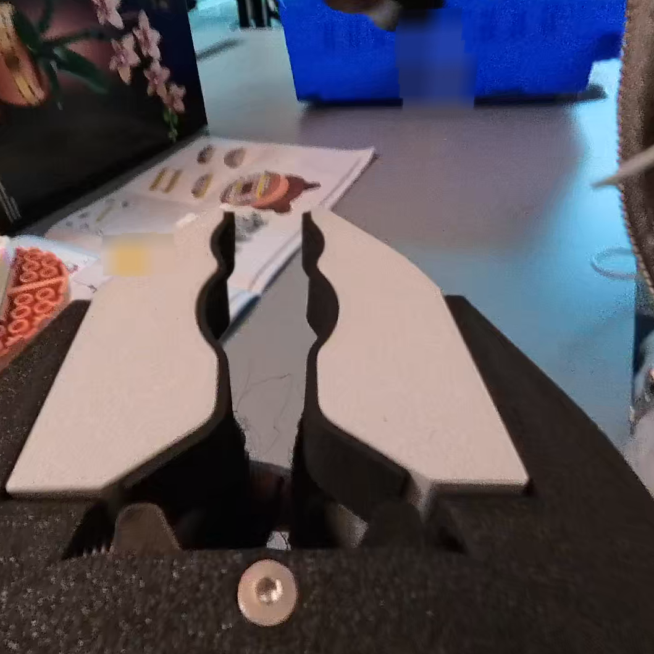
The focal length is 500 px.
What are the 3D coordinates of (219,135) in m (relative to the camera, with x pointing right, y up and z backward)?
(-0.105, 0.187, -0.451)

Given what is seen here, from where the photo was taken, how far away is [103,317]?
8.7 centimetres

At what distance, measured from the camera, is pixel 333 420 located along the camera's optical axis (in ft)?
0.246

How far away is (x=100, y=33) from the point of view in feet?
1.076

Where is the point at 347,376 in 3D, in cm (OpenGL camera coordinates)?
(0.3, -0.7, -8.1)

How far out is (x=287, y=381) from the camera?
0.734 feet

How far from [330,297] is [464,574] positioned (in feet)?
0.169

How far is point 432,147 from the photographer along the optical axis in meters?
0.404

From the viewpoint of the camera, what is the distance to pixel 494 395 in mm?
81

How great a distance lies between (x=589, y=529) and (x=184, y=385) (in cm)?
5.5

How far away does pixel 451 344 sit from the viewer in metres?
0.088

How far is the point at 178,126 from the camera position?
1.423 ft

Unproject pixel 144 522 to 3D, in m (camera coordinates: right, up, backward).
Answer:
(-0.022, -0.023, -0.061)

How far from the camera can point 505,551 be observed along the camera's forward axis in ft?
0.210
